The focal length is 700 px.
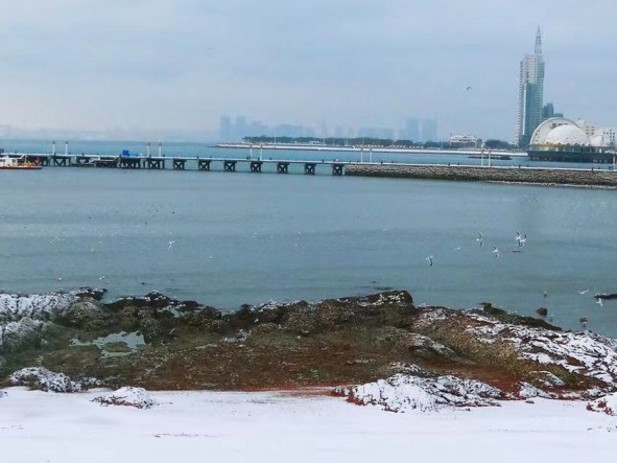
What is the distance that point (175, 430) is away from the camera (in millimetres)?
8562

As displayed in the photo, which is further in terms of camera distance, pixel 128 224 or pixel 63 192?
pixel 63 192

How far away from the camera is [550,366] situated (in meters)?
12.1

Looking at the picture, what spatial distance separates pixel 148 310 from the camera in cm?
1640

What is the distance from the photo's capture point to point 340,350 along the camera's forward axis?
13562 millimetres

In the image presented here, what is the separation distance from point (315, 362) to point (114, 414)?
4.41 metres

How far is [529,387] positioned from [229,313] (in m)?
8.08

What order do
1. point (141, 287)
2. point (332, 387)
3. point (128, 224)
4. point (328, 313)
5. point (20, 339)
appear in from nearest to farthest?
point (332, 387) → point (20, 339) → point (328, 313) → point (141, 287) → point (128, 224)

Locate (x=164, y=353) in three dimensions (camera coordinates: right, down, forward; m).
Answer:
(-2.65, 2.23, 13.31)

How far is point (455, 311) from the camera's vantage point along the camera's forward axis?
1635 cm

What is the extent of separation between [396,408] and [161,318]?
7707 mm

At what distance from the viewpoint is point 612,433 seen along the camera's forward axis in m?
8.35

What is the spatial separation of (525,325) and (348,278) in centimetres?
782

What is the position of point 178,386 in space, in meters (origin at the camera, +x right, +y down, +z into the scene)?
(-2.06, 2.42, 11.48)

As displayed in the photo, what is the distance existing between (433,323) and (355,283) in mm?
6071

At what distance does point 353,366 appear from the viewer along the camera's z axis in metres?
12.5

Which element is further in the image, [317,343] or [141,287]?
[141,287]

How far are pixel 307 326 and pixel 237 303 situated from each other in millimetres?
3534

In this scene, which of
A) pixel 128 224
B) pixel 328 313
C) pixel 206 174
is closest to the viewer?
pixel 328 313

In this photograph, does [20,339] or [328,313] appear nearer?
[20,339]

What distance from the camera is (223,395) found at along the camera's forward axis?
10.9 metres

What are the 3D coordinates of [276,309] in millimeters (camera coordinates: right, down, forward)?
(-749, 1817, 16777)

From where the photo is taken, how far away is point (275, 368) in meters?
12.5
